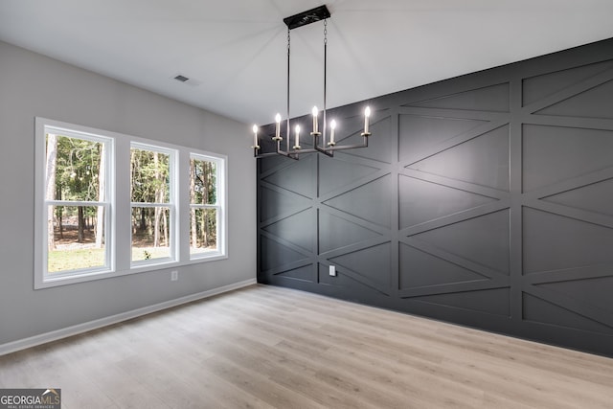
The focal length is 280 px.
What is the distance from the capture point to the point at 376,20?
2330mm

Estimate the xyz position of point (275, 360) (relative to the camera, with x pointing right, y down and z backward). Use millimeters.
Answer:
(-272, 1366, -2439)

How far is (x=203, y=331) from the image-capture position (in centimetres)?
301

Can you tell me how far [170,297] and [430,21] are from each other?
432cm

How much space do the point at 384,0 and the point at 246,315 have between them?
11.5 feet

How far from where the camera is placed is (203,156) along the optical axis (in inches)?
172

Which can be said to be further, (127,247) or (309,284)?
(309,284)

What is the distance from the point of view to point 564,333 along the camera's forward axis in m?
2.66

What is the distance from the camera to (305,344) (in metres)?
2.75

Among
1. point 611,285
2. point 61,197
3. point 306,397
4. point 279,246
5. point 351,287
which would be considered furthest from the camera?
point 279,246

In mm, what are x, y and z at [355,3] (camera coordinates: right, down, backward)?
(381, -1555, -2156)

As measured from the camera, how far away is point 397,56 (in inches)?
112

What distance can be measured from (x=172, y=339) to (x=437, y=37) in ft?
12.7

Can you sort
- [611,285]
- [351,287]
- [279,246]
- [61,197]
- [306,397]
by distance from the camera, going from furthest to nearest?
[279,246], [351,287], [61,197], [611,285], [306,397]

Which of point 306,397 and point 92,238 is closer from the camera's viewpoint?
point 306,397

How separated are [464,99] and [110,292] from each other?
184 inches

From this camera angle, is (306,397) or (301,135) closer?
(306,397)

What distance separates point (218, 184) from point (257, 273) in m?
1.78

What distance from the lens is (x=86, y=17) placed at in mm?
2275

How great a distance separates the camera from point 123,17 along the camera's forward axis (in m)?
2.28

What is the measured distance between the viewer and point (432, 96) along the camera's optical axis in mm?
3447

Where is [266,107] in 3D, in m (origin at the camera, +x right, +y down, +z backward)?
(-0.60, -1.47, -4.23)

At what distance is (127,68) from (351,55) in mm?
2431
